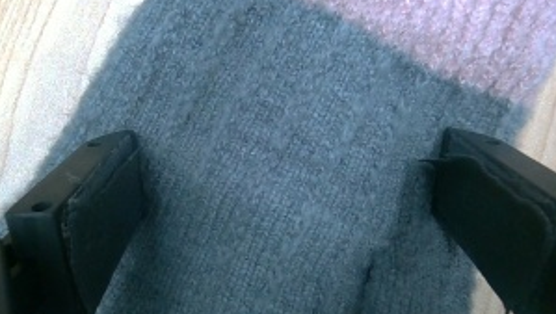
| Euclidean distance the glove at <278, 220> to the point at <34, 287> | 2.0 inches. |
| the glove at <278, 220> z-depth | 3.6 inches. |
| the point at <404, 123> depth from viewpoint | 3.9 inches. |
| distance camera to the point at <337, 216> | 3.7 inches. |
